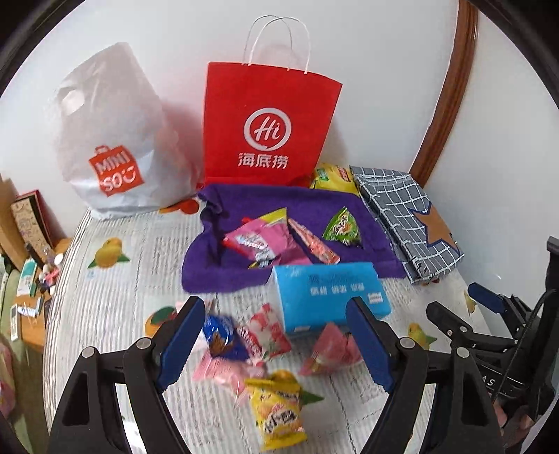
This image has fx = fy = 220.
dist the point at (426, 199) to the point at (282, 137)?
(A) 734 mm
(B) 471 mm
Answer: B
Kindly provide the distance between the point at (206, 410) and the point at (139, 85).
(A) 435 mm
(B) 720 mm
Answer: A
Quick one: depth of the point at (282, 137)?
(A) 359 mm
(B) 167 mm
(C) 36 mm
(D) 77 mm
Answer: A
